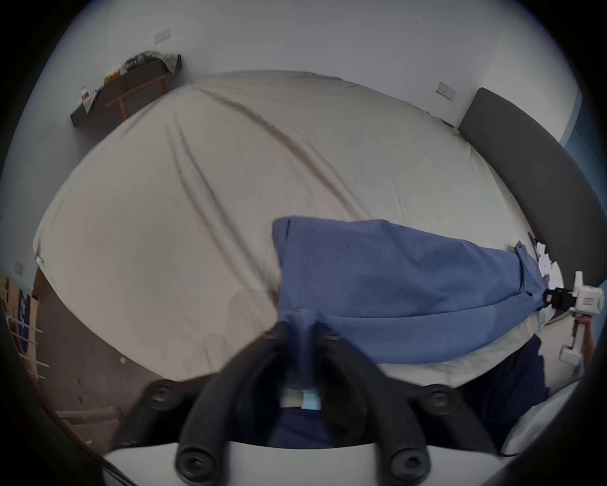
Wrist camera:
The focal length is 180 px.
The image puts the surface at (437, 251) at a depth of 18.0 centimeters.
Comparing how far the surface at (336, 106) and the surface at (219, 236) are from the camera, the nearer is the surface at (219, 236).
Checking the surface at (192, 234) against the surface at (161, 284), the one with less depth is the surface at (161, 284).
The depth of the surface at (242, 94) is 45.0 centimeters.
